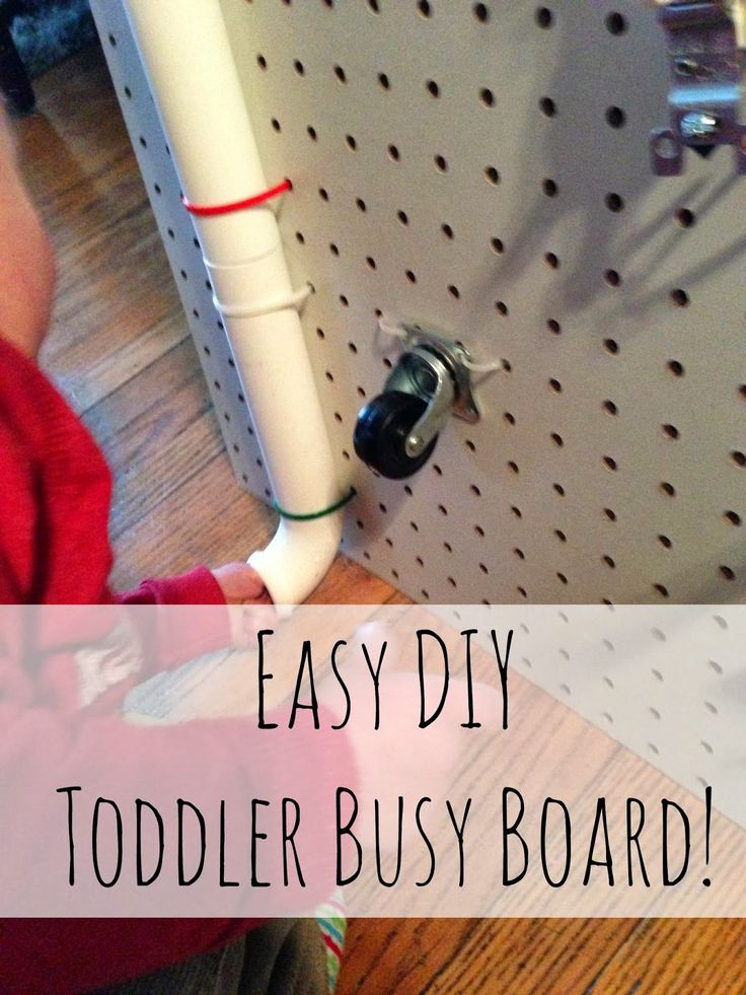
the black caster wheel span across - 0.040 m
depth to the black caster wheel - 0.649 m
